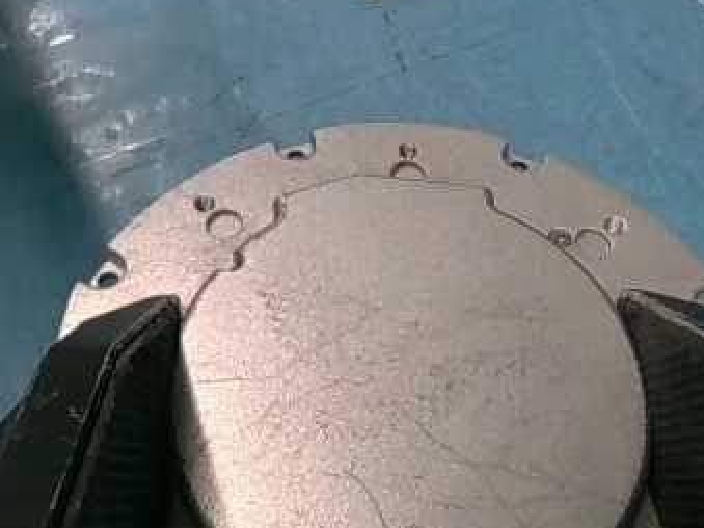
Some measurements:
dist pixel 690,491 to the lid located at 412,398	3.0 centimeters.
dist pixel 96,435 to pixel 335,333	3.3 centimeters.
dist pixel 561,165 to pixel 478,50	7.1 centimeters.
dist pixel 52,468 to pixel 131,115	12.5 centimeters.
